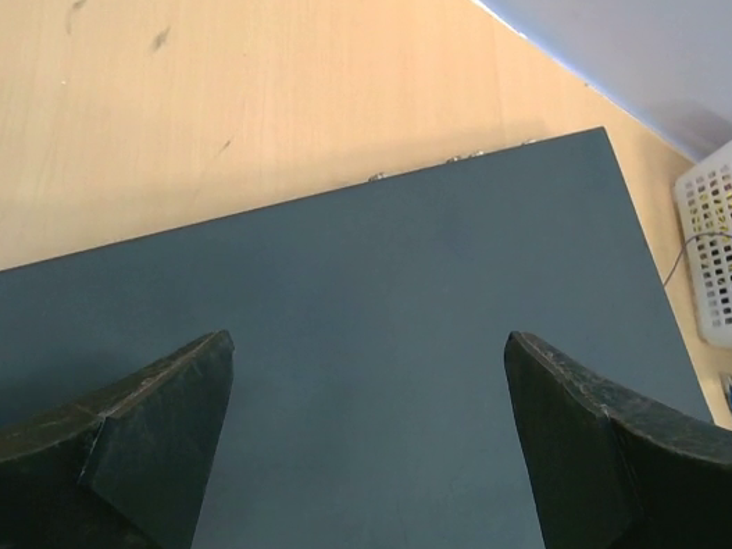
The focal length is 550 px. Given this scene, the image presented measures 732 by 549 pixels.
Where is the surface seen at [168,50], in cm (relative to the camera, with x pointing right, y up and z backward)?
(-9.0, 10.2, -25.1)

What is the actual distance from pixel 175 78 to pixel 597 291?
28.2 centimetres

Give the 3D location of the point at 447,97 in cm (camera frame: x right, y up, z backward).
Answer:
(5.7, 12.3, -37.7)

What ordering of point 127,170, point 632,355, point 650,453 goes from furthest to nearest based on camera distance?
point 632,355
point 127,170
point 650,453

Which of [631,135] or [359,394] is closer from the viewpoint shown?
[359,394]

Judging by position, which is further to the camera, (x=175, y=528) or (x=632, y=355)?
(x=632, y=355)

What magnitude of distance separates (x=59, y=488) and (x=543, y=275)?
0.287 meters

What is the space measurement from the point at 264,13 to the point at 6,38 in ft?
0.412

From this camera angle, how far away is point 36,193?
20.3cm

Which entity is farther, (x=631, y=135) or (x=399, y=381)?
(x=631, y=135)

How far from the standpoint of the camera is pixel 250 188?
260 millimetres

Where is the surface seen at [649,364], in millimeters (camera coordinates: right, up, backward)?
(204, -65, -379)

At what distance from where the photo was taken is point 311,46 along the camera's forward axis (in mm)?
308

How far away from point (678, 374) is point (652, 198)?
0.762 ft

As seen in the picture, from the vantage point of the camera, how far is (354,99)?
1.048ft

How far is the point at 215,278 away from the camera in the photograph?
19.1 cm

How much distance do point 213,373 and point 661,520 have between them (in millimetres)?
105

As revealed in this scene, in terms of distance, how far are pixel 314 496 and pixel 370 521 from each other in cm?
2.7

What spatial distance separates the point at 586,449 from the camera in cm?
9.0

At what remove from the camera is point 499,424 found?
263mm

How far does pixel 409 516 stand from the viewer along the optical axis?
0.216 m

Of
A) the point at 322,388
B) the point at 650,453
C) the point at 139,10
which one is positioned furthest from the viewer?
the point at 139,10

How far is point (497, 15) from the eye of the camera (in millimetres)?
451
